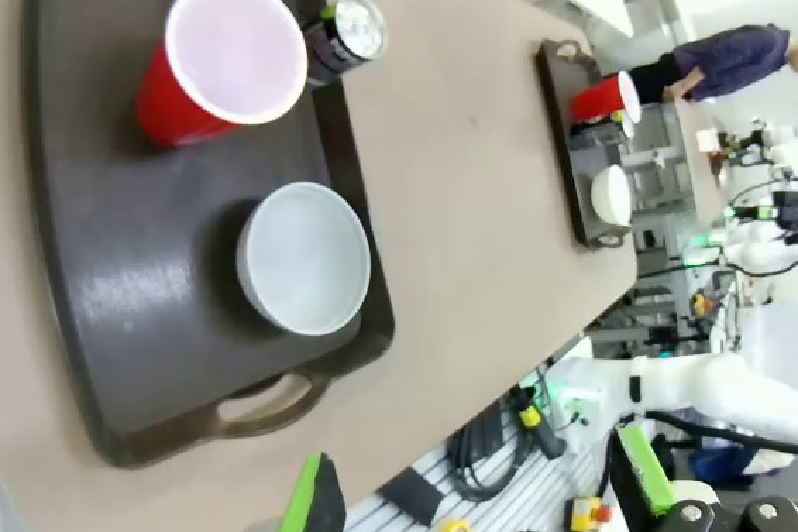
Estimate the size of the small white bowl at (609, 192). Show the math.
Real span ≈ 10.4 cm
Edge pixels: (611, 167), (611, 223)
Span in the image = 223 − 167 = 56 px
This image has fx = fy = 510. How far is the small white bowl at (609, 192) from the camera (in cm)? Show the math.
Distance = focal length × real span ÷ span in the image = 510 × 10.4 ÷ 56 = 94.7 cm
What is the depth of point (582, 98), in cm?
92.2
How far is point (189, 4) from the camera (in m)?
0.252
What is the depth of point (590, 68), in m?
1.042
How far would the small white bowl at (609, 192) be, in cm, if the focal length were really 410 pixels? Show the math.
Distance = focal length × real span ÷ span in the image = 410 × 10.4 ÷ 56 = 76.1 cm
